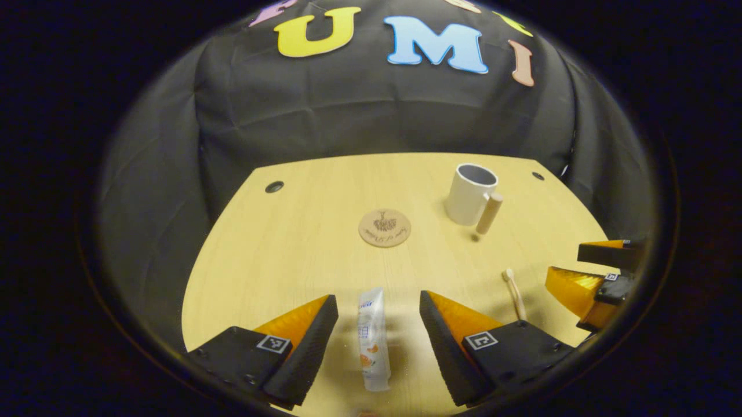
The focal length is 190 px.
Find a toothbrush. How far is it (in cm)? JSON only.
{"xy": [513, 292], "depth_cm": 21.7}
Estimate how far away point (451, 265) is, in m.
0.269
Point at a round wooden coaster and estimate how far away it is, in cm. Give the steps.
Position in the image: (384, 227)
Endpoints: (358, 228), (410, 228)
Span in the image = 410 - 358 = 52 px
Real span ≈ 9.4 cm
Distance = focal length × real span / span in the image = 190 × 9.4 / 52 = 34.3 cm
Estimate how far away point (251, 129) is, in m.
0.636
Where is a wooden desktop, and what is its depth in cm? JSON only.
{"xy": [301, 255], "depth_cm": 29.6}
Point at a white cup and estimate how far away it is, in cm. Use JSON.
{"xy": [470, 194], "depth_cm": 28.8}
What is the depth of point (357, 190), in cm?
42.7
